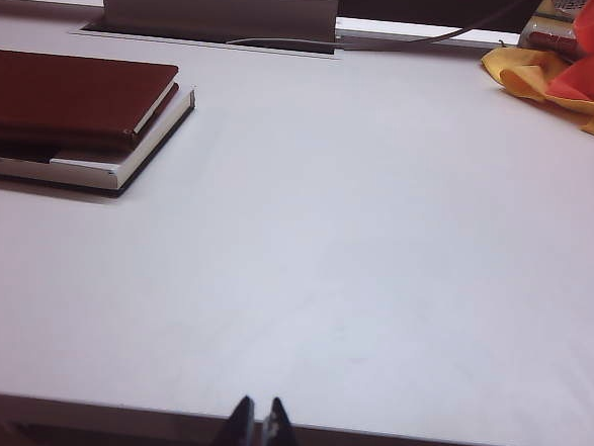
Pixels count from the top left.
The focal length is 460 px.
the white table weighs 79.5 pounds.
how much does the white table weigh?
79.5 pounds
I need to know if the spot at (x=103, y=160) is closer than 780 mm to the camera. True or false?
true
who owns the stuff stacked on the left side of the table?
i can't tell who owns it from the photo.
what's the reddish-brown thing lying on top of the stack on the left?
it's a book or notebook with a reddish-brown cover.
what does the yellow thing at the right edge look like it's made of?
some kind of fabric
